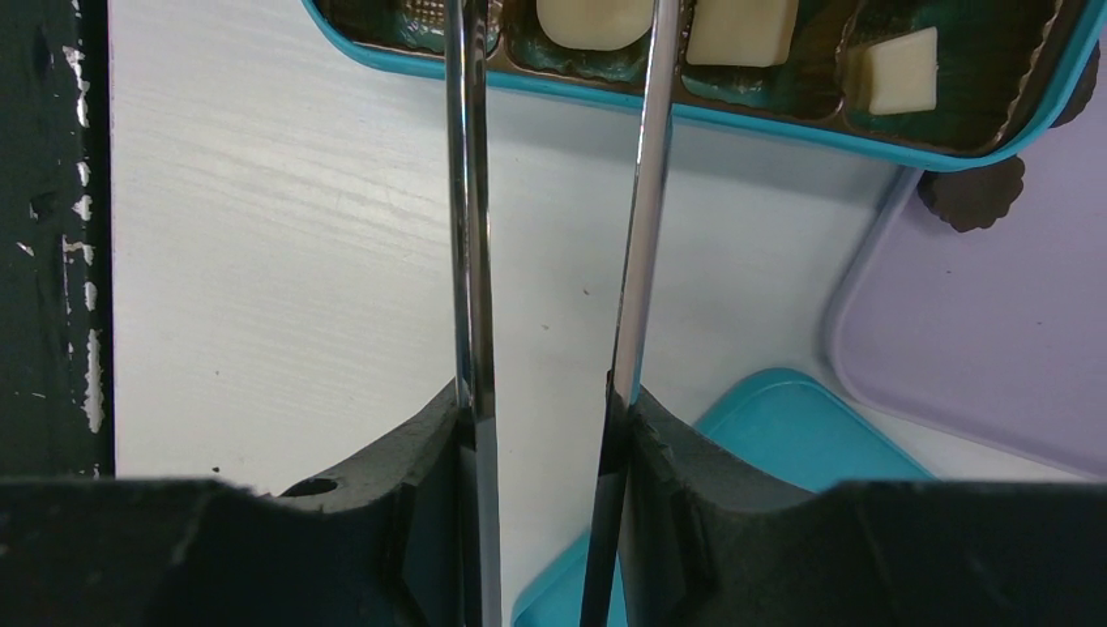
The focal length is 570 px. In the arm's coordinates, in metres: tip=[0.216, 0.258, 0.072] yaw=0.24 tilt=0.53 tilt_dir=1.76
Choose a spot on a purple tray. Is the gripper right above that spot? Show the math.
Purple tray: pixel (966, 319)
Where the gripper would land: (541, 298)
Offset right in the image ~ 0.161 m
Offset up in the image ~ -0.006 m
Image right, in the arm's axes = (cos(yaw), sin(yaw)) = (cos(0.24), sin(0.24)) = (0.971, 0.238)
Image up, in the arm's axes = (-sin(yaw), cos(yaw)) = (-0.238, 0.971)
Move = offset right * image right + offset up * image up = 0.161 * (0.971, 0.238) + (-0.006) * (-0.238, 0.971) = (0.158, 0.032) m
New position = tip + move = (0.216, 0.258) + (0.158, 0.032) = (0.374, 0.290) m
Length of the move = sqrt(0.158**2 + 0.032**2) = 0.161 m
Lined up (within 0.02 m)? 0.161 >= 0.02, so no
